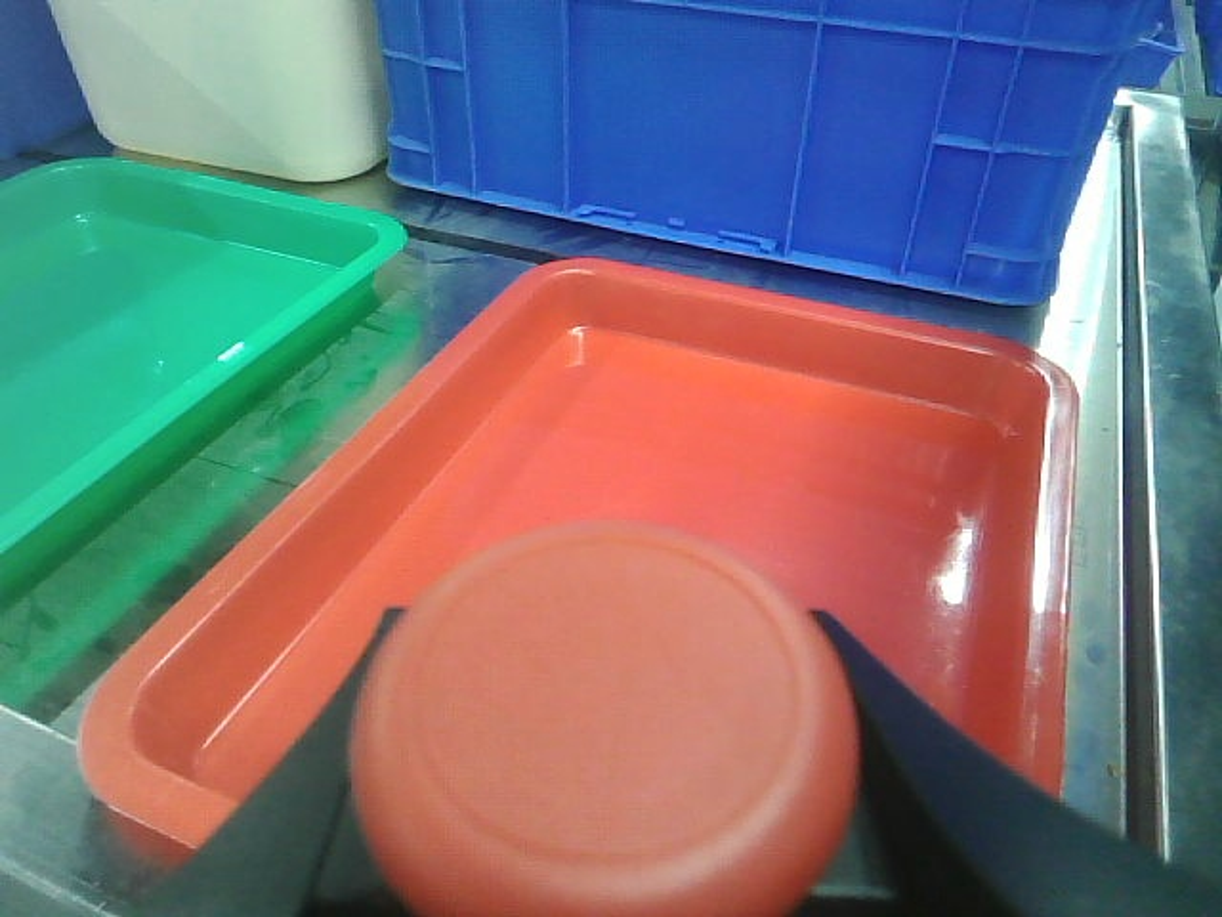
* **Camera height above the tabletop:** 24.7 cm
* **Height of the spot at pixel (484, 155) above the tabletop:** 3.7 cm
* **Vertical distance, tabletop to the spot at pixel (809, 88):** 9.2 cm
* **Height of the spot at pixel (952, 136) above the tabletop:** 7.4 cm
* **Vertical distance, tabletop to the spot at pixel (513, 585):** 18.2 cm
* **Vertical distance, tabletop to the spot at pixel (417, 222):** 0.0 cm
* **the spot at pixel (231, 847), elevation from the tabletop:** 17.7 cm
